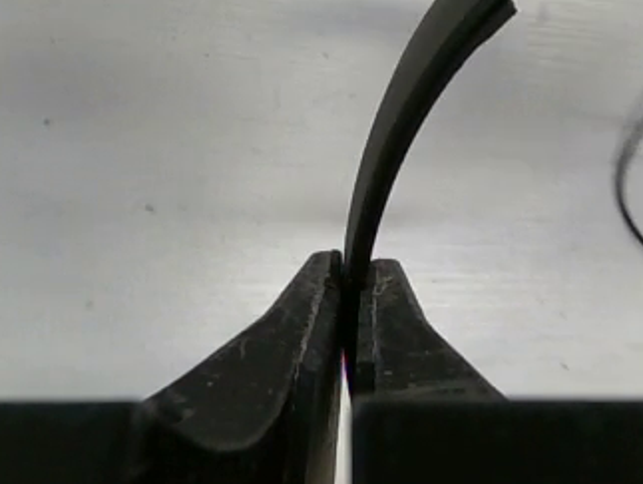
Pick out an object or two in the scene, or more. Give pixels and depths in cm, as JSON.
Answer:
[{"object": "headband", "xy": [421, 80], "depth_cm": 10.9}]

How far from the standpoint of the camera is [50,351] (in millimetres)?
306

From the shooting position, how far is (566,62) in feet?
0.996

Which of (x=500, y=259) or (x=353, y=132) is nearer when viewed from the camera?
(x=353, y=132)

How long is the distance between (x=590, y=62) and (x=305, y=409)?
10.35 inches

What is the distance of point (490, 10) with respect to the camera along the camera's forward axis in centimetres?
10.2

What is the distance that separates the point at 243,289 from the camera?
31.0cm

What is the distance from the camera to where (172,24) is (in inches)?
11.07

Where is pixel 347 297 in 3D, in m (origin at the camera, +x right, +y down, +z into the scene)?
(0.005, 0.009, 0.133)

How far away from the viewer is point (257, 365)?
94 mm

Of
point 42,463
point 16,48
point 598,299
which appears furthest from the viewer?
point 598,299

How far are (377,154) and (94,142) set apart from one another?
7.63 inches

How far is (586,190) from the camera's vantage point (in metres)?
0.318

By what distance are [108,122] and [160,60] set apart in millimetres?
29

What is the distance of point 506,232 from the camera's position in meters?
0.318

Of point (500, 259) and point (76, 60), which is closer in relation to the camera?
point (76, 60)

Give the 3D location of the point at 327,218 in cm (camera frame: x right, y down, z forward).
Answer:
(0.3, -1.0, 30.7)

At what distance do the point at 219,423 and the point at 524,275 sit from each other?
0.875 ft
